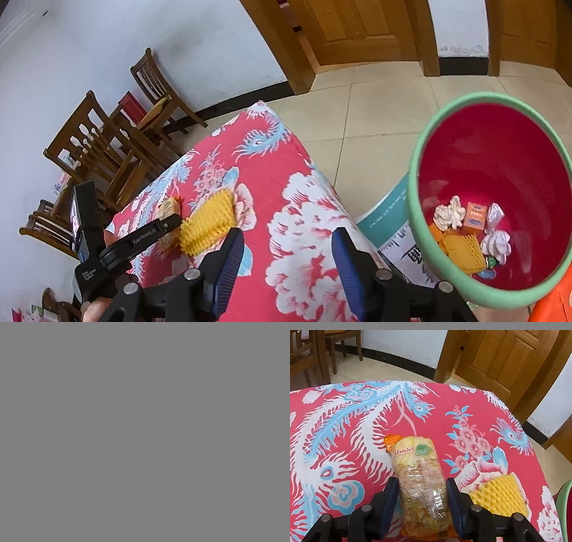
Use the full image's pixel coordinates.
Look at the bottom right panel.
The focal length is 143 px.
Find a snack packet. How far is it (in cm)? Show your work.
Position in the image: (418, 483)
Edges: (399, 490), (445, 482)
Size in the image = √((445 − 399)² + (490 − 482)²) = 47 px
Physical size ≈ 3.8 cm
Distance = focal length × physical size ÷ size in the image = 143 × 3.8 ÷ 47 = 11.6 cm
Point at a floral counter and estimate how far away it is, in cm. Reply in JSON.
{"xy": [343, 430], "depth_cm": 15.0}
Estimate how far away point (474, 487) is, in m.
0.143
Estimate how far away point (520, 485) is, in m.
0.155
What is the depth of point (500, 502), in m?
0.116
